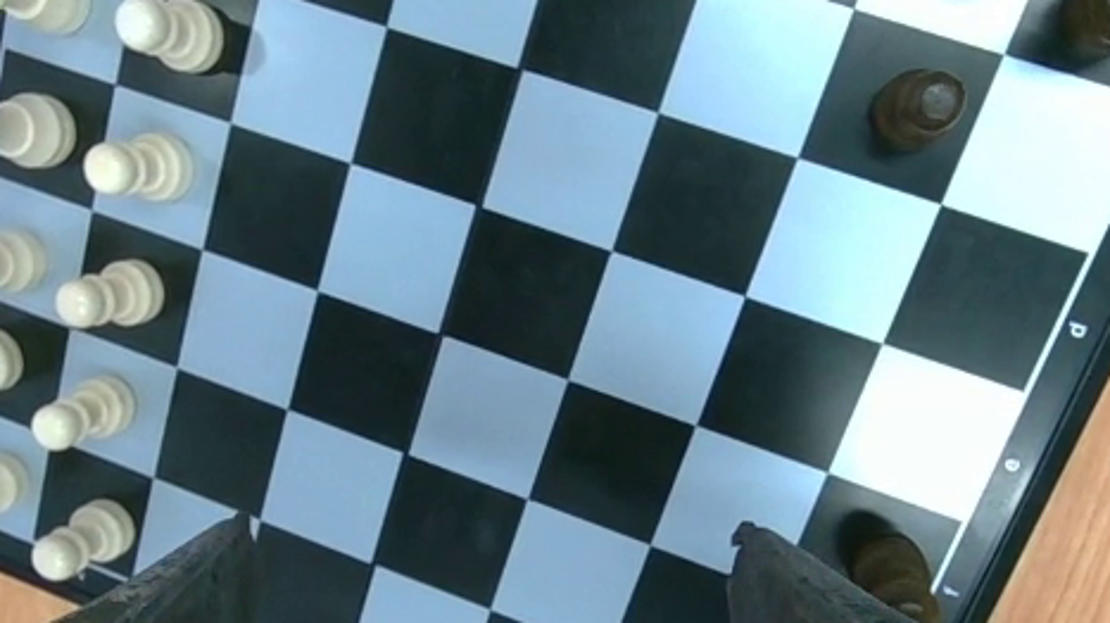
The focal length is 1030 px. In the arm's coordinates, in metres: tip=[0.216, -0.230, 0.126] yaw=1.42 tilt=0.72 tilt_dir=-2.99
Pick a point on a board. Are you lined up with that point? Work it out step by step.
Board: pixel (524, 296)
Spot straight below the gripper: (600, 414)
Error right in the picture: about -0.018 m
Error up in the picture: about 0.028 m
Picture right, in the arm's axes = (cos(yaw), sin(yaw)) = (cos(1.42), sin(1.42)) = (0.150, 0.989)
Picture up, in the arm's axes = (-sin(yaw), cos(yaw)) = (-0.989, 0.150)
Move = error right * picture right + error up * picture up = -0.018 * (0.150, 0.989) + 0.028 * (-0.989, 0.150) = (-0.030, -0.014) m
Goal = tip + move = (0.216, -0.230) + (-0.030, -0.014) = (0.186, -0.244) m
Length of the move = sqrt((-0.030)^2 + (-0.014)^2) = 0.033 m
Lined up (within 0.02 m)? 0.033 >= 0.02, so no
